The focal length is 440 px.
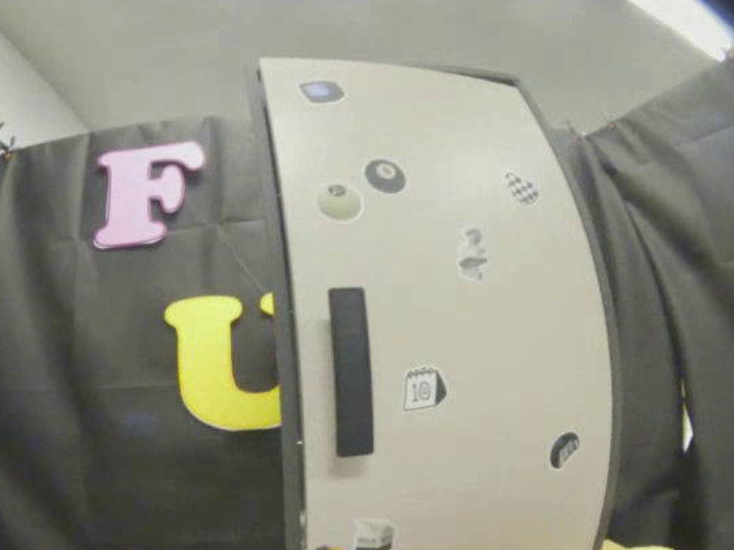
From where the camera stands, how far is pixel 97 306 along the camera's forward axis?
859 mm

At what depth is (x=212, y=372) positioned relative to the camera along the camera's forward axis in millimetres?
842

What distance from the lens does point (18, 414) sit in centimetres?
69.1

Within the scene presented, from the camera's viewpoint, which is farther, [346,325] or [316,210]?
[316,210]

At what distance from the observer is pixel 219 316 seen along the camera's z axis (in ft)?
2.935

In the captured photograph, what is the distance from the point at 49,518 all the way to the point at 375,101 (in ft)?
3.704

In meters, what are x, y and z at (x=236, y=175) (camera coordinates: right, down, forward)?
(-0.326, -0.306, 1.084)

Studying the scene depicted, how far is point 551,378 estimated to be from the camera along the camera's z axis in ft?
1.319

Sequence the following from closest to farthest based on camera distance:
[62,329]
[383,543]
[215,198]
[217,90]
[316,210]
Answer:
[383,543], [316,210], [62,329], [215,198], [217,90]

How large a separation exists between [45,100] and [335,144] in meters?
2.565

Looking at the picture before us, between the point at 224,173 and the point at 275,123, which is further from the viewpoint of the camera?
the point at 224,173

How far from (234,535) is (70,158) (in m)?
1.263

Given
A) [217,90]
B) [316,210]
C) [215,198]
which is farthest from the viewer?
[217,90]

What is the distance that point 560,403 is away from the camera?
0.395m

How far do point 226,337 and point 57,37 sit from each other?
7.649 ft

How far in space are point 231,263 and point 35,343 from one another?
533mm

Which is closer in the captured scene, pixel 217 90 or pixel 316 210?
pixel 316 210

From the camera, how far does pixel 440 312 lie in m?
0.410

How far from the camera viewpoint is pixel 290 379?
394 millimetres

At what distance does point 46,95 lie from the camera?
6.336ft

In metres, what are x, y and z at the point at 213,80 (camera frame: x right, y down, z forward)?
(-0.850, -1.483, 2.436)

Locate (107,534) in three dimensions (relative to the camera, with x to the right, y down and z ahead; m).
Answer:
(-0.531, 0.655, 0.654)

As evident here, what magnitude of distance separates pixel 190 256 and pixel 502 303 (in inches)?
30.45
